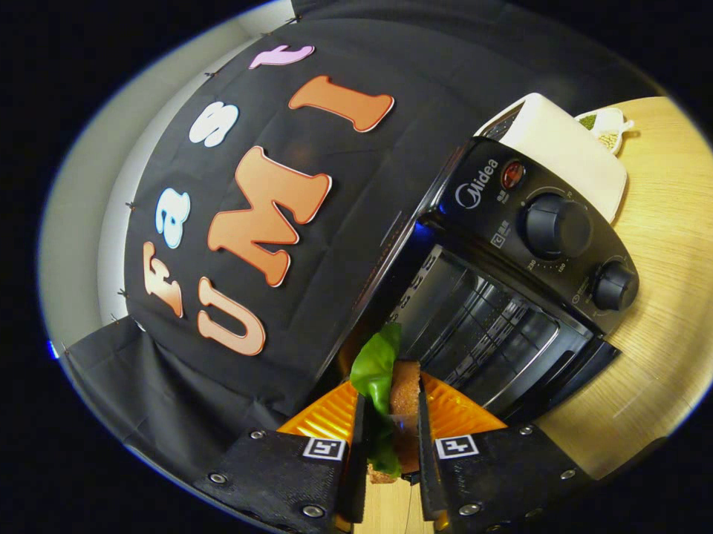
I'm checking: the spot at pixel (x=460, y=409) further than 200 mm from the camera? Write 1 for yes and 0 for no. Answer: 0
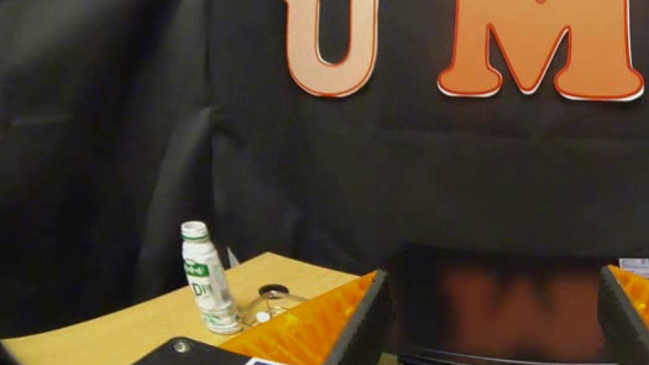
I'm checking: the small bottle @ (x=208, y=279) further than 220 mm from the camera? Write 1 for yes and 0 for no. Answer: 1
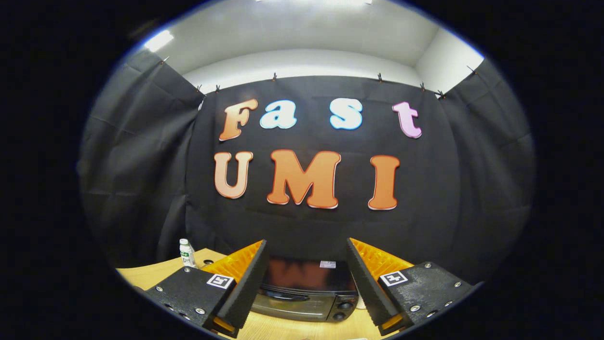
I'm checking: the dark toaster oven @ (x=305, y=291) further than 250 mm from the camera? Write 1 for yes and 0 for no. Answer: 1
